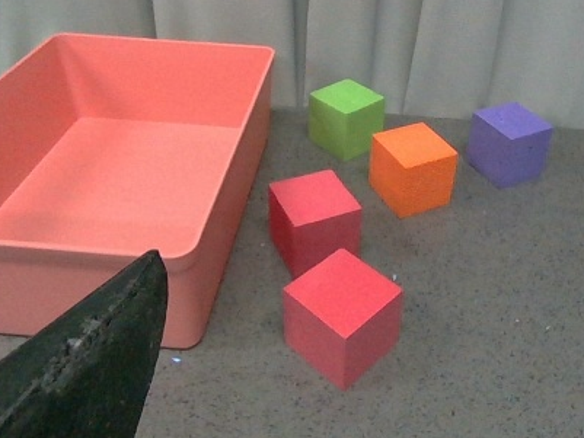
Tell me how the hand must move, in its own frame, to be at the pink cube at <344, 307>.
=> 1.5 cm to the left / 20.6 cm down / 20.8 cm forward
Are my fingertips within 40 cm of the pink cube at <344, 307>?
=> Yes
